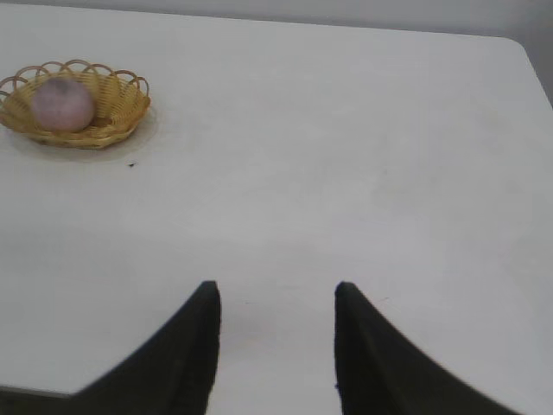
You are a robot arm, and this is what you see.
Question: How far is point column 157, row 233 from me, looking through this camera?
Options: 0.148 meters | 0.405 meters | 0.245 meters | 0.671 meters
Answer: 0.405 meters

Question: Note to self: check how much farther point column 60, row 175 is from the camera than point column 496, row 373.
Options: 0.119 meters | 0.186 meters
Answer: 0.119 meters

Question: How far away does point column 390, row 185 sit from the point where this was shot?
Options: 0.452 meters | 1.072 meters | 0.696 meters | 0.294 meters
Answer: 0.452 meters

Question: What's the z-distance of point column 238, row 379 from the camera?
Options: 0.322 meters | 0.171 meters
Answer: 0.322 meters

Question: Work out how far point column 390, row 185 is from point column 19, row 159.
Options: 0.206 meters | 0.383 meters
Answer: 0.383 meters

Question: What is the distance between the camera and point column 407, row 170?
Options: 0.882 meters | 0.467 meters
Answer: 0.467 meters

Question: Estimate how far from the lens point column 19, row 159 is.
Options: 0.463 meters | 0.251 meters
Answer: 0.463 meters

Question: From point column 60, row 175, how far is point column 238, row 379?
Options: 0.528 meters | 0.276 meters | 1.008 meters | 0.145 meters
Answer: 0.276 meters

